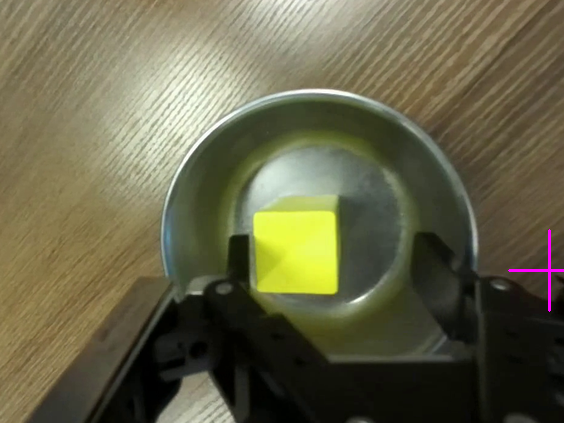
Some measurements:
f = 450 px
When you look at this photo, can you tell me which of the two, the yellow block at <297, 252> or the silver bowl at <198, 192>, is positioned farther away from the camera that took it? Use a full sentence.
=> As for the yellow block at <297, 252> and the silver bowl at <198, 192>, the farther away is the silver bowl.
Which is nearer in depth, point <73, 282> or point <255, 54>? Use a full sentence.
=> Measured from the camera, the closer of point <73, 282> and point <255, 54> is point <255, 54>.
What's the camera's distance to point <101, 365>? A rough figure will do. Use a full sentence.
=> In camera coordinates, point <101, 365> has a depth of 9 centimetres.
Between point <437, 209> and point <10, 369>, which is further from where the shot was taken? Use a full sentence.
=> Of the two, point <10, 369> and point <437, 209>, the farther is point <10, 369>.
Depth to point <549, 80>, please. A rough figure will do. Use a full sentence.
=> Looking through the camera, point <549, 80> is about 20 centimetres away.
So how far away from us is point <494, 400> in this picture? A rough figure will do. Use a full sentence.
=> The picture puts point <494, 400> at a depth of 8 centimetres.
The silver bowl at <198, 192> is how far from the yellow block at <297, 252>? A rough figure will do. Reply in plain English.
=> Straight-line distance, the yellow block at <297, 252> to the silver bowl at <198, 192>: 6 centimetres.
